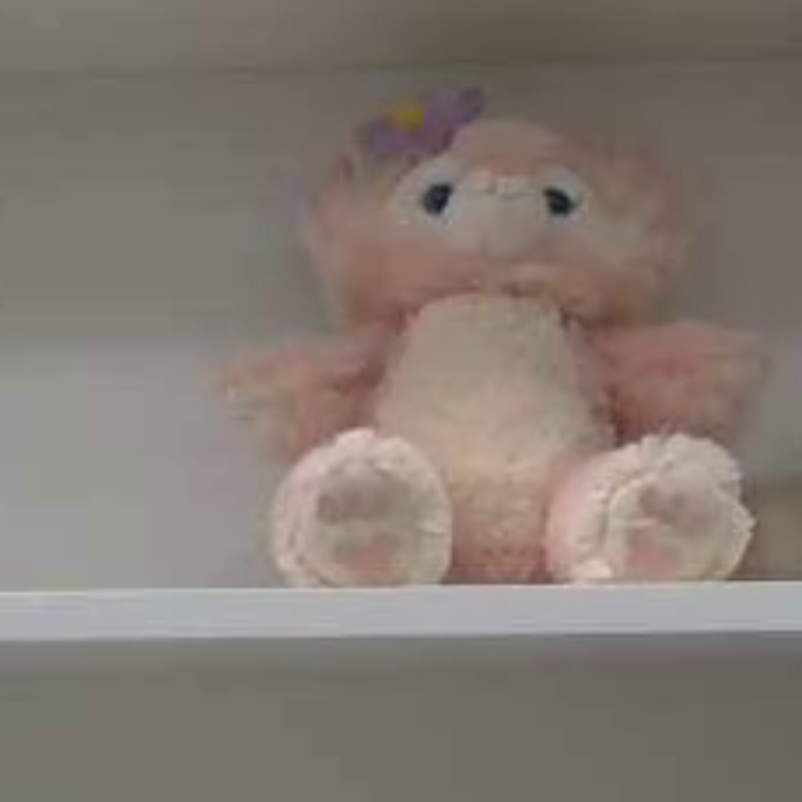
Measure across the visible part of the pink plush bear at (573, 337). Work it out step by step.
Real span ~ 19.9 cm
Edges: (309, 341), (743, 335)
Span in pixels = sqrt((743 - 309)**2 + (341 - 335)**2) = 434 px
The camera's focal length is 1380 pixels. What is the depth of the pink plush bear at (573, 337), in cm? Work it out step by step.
Depth = focal length * real span / span in pixels = 1380 * 19.9 / 434 = 63.3 cm
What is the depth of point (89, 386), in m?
0.753
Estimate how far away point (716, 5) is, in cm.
71.6
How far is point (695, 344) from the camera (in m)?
0.630
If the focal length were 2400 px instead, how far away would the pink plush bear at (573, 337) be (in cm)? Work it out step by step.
Depth = focal length * real span / span in pixels = 2400 * 19.9 / 434 = 110.0 cm
